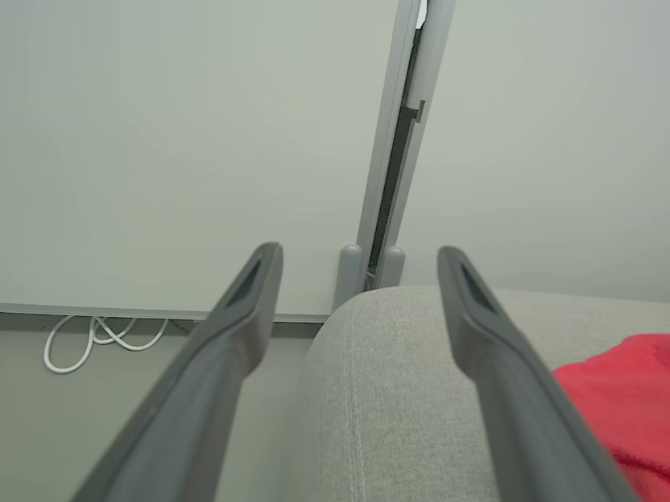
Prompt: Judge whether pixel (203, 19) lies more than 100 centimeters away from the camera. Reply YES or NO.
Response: NO

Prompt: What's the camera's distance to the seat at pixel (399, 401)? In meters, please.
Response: 0.286 meters or so.

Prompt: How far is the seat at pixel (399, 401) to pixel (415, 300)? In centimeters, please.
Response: Straight line: 13.2 centimeters.

